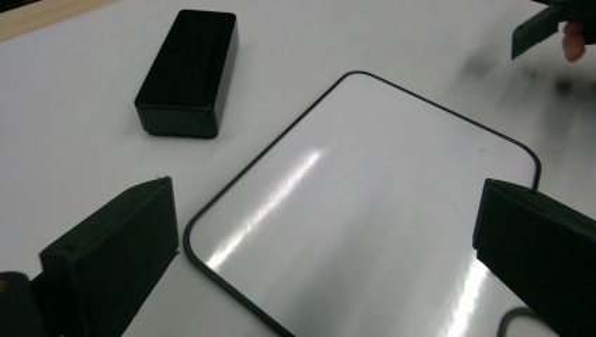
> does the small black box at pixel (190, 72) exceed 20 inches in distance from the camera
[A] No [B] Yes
A
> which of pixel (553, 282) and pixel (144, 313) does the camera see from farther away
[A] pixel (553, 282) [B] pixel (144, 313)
B
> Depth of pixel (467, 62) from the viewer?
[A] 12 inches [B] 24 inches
A
